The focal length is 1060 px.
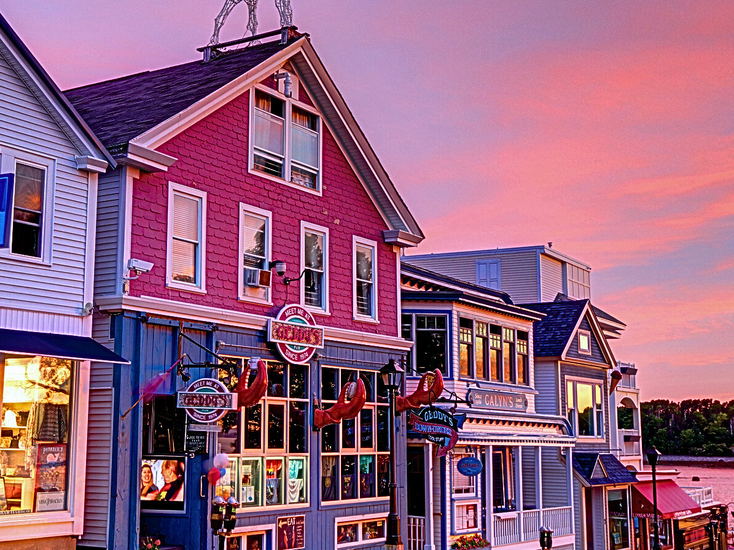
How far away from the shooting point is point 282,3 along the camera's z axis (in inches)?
1021

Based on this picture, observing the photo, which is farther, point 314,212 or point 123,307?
point 314,212

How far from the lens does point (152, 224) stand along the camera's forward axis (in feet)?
67.0

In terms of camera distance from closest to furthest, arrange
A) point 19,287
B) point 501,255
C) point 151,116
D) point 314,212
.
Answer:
point 19,287
point 151,116
point 314,212
point 501,255

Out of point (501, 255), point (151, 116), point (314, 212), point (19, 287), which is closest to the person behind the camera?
point (19, 287)

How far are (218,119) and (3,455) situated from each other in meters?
8.61

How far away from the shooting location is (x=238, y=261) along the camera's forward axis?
22.6 m

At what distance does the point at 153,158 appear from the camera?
66.4 ft

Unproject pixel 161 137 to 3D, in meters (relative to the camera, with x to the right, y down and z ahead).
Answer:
(-4.06, -2.73, 20.62)

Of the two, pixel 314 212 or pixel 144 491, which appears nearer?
pixel 144 491

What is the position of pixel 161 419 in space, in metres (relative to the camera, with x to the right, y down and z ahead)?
(-4.00, 2.82, 20.43)

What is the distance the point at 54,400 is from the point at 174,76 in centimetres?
914

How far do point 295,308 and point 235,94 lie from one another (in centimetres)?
489

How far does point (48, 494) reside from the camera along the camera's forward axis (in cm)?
1826

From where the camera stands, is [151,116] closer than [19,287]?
No

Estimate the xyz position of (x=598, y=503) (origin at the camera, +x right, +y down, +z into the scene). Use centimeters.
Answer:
(897, 891, 4267)

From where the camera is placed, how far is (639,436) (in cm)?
5035

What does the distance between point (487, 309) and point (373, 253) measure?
7.49 metres

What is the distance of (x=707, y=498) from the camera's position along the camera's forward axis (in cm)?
5666

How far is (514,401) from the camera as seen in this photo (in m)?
35.0

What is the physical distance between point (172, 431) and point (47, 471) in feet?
9.68

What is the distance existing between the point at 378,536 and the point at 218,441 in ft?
23.7

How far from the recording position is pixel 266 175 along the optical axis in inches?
940
